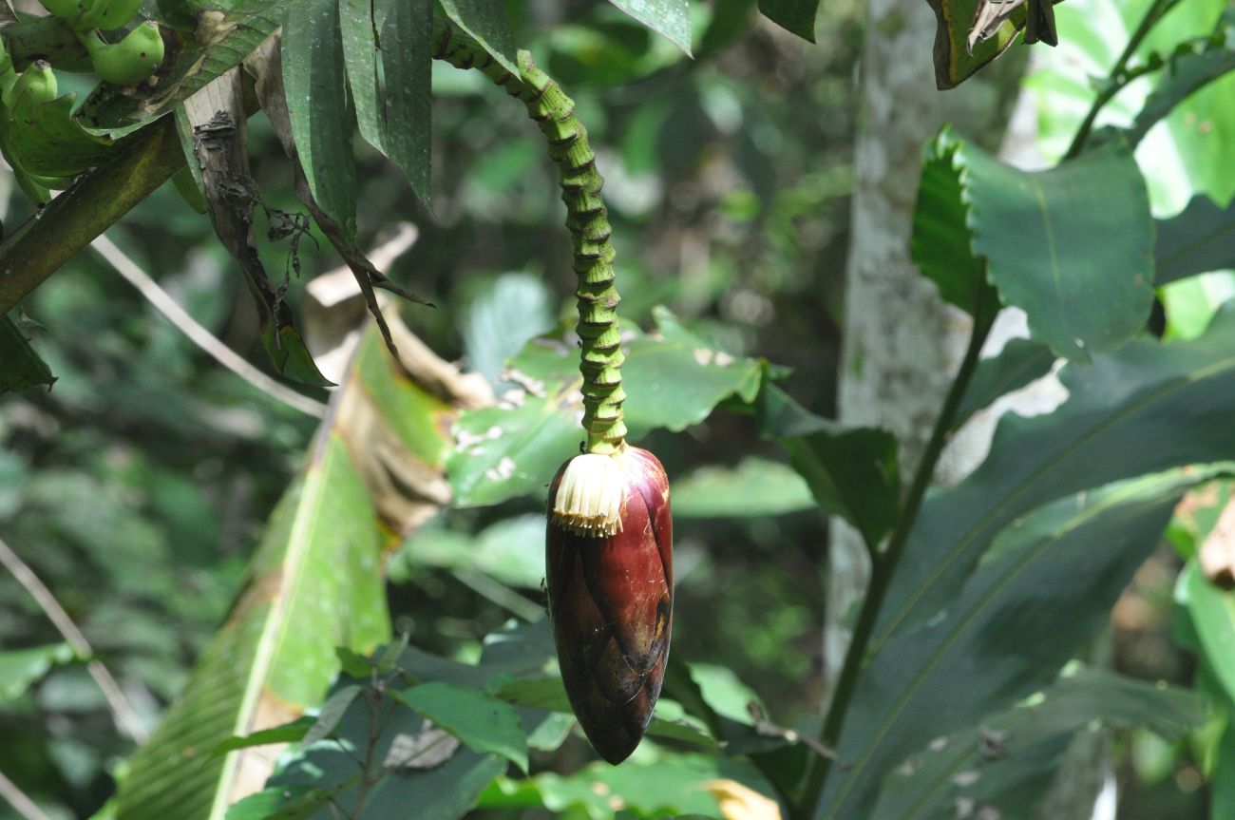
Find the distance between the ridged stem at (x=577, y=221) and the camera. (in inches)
45.0in
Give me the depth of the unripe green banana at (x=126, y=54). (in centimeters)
114.4cm
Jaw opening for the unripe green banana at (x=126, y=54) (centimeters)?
3.3cm
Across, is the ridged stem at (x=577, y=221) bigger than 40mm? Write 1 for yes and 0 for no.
0
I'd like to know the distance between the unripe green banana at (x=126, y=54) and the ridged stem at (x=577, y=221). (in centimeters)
31.7cm
